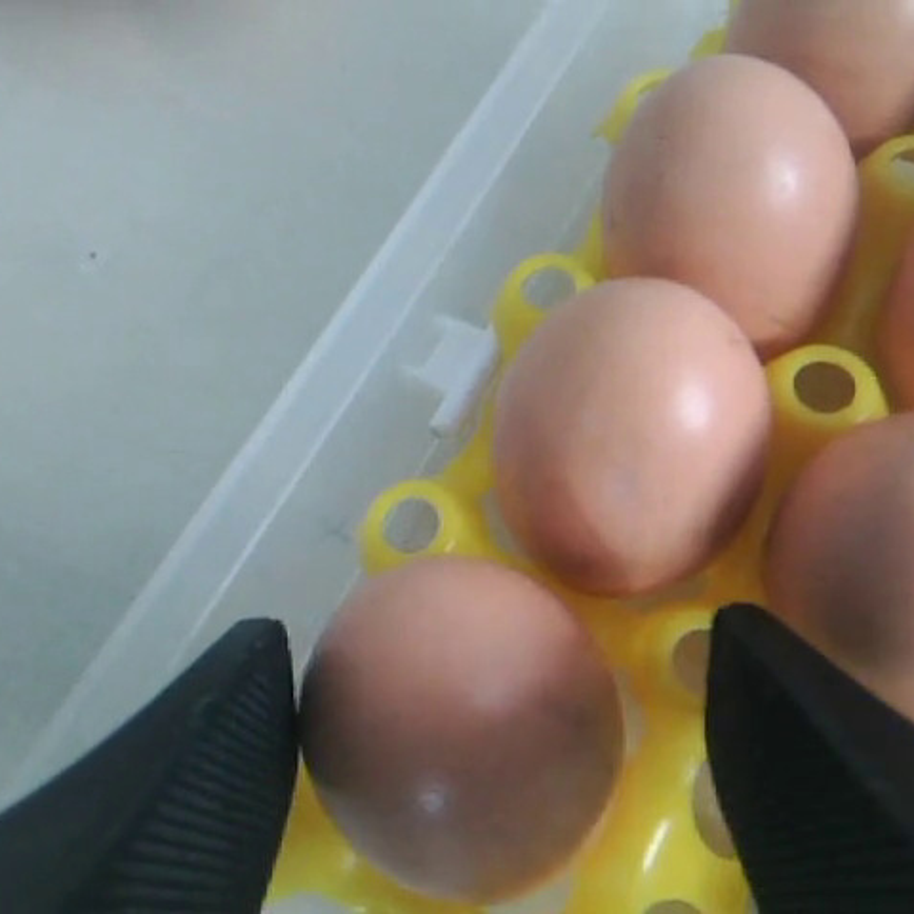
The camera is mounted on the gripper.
Compared with the gripper, is the tray at x=404, y=524 farther left? (yes/no) yes
If the gripper were moved 2 cm forward, would its fingertips stop short of the tray at x=404, y=524? (yes/no) yes
In the image, is the egg up or down from the tray at x=404, y=524? down
